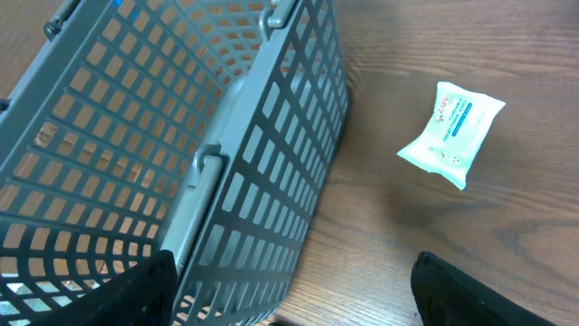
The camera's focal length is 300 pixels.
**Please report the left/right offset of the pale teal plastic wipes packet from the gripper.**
right by 0.186 m

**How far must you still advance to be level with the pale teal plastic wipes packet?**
roughly 0.263 m

